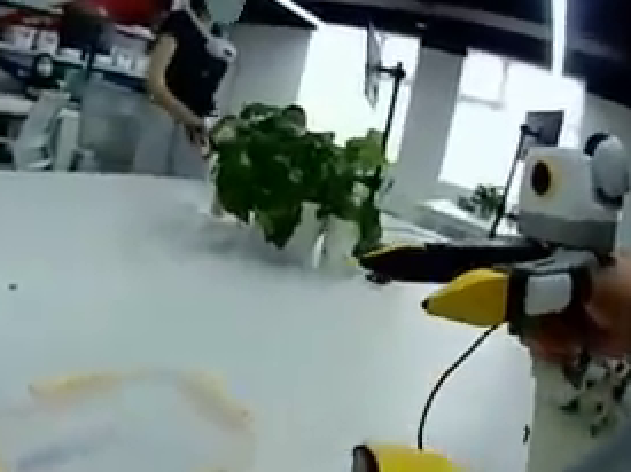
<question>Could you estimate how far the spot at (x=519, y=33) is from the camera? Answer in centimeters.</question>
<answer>514.4 centimeters.</answer>
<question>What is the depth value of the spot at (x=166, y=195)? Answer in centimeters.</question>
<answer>126.3 centimeters.</answer>
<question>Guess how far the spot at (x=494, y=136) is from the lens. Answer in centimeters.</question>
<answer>551.2 centimeters.</answer>
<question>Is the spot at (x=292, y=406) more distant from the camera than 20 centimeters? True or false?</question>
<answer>True.</answer>
